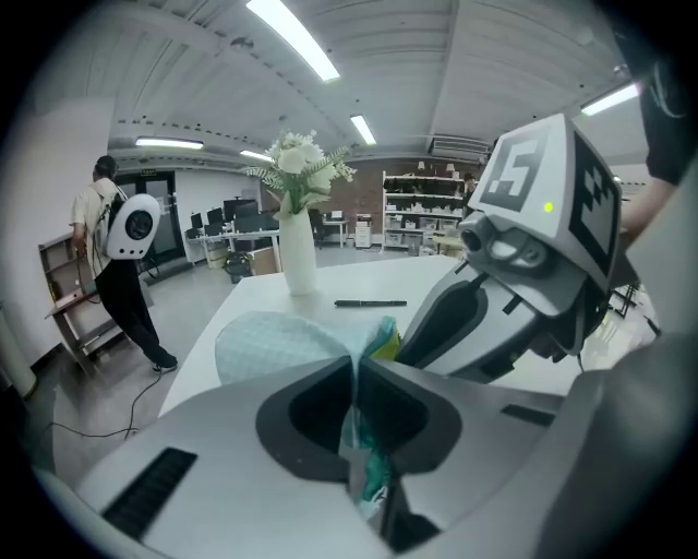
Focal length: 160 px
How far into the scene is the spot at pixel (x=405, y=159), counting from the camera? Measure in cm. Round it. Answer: Approx. 370 cm
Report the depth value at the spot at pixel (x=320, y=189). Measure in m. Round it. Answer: Approx. 0.29 m
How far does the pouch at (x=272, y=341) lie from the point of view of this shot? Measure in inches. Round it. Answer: Approx. 5 in
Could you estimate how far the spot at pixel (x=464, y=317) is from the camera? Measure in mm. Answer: Approx. 117 mm
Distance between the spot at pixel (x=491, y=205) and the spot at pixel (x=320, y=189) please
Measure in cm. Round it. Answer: Approx. 28 cm
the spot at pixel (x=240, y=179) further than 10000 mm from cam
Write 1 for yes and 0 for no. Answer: 0
